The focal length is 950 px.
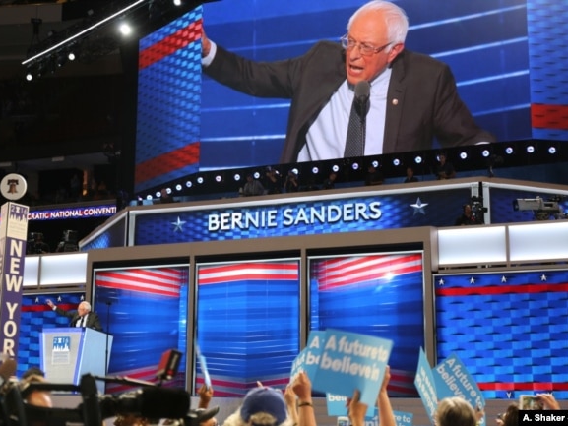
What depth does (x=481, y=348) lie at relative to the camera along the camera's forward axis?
9476 millimetres

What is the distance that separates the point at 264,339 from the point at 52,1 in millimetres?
16926

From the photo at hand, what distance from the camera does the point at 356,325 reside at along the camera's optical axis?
33.2ft

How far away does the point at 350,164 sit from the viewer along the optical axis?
1488 cm

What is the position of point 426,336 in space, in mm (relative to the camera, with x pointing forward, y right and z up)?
(9683, 1450, -1260)

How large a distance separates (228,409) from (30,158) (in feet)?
56.2

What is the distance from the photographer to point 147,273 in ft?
36.2

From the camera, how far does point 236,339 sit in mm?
10442

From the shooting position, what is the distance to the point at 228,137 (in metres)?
16.2

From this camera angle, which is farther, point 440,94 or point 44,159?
point 44,159

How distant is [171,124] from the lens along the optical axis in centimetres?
1674

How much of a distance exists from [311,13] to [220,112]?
7.48ft

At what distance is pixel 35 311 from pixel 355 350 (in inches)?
347

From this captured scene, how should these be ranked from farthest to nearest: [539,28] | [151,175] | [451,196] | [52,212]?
[52,212] > [151,175] > [539,28] > [451,196]

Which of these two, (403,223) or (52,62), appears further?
(52,62)

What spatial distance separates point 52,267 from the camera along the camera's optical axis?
11908 millimetres

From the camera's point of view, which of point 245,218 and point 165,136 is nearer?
point 245,218

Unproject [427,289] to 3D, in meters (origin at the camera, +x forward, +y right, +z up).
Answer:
(9.79, 1.48, -0.79)

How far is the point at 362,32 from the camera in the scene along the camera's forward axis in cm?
1554

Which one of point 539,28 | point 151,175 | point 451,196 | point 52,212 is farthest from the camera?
point 52,212

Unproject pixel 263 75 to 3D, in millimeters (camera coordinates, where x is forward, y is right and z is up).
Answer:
(16310, -354, 2361)

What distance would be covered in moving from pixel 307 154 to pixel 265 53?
7.00 ft

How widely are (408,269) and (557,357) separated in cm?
174
